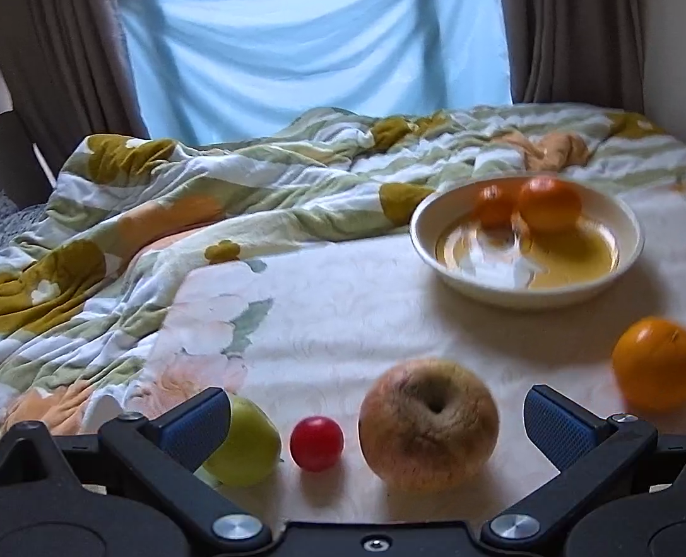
**Depth reading at point (469, 149)? Measure in m. A rough figure will do. Number only.**
1.00

**Guess how far point (44, 8) is from the lens. Measure in m. A rough figure will do. Number only.**
1.08

**Estimate the camera's range to point (319, 231). Measure in m. A rough figure will do. Number only.**
0.83

**What's the depth to point (563, 254)? Measure in m. A rough figure will do. Number only.**
0.36

